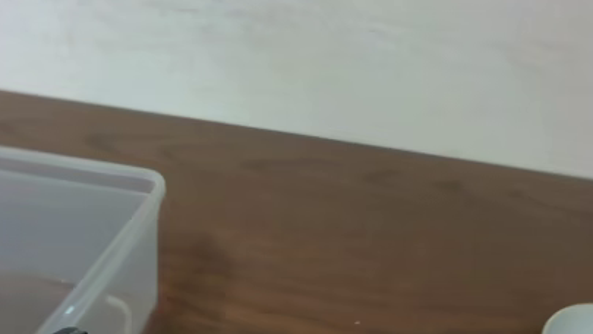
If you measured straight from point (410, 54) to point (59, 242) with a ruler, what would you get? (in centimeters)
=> About 40.4 cm apart.
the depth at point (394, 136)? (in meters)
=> Around 0.591 m.
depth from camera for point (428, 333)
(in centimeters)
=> Roughly 33.0 cm from the viewpoint.
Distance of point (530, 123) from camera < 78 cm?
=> yes
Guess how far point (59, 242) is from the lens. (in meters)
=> Maybe 0.342 m.
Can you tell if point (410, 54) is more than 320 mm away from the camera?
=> yes
